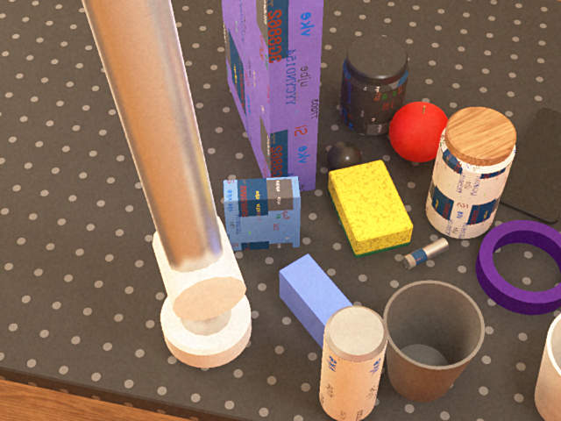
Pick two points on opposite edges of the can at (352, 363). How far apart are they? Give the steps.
Actual span ≈ 5.0 cm
Edges: (323, 360), (381, 366)
Span in the image = √((381 − 323)² + (366 − 360)²) = 58 px
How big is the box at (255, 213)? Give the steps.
Actual span ≈ 7.6 cm
Edges: (225, 215), (299, 211)
Span in the image = √((299 − 225)² + (215 − 211)²) = 74 px
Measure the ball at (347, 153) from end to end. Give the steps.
Actual span ≈ 3.7 cm
Edges: (327, 158), (359, 151)
Span in the image = √((359 − 327)² + (158 − 151)²) = 33 px
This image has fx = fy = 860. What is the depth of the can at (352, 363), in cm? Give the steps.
Distance from the camera = focal length × actual span / span in the image = 860 × 5.0 / 58 = 74.1 cm
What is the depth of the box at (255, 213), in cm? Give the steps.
Distance from the camera = focal length × actual span / span in the image = 860 × 7.6 / 74 = 88.3 cm
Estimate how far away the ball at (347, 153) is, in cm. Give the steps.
Distance from the camera = focal length × actual span / span in the image = 860 × 3.7 / 33 = 96.4 cm
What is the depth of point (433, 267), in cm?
91.5
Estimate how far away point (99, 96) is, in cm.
106.5
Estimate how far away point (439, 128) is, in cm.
95.6
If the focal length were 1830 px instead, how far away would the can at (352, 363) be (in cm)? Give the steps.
Distance from the camera = focal length × actual span / span in the image = 1830 × 5.0 / 58 = 157.8 cm
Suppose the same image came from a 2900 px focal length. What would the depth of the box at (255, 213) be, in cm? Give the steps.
Distance from the camera = focal length × actual span / span in the image = 2900 × 7.6 / 74 = 297.8 cm
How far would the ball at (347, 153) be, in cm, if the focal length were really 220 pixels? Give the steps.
Distance from the camera = focal length × actual span / span in the image = 220 × 3.7 / 33 = 24.7 cm
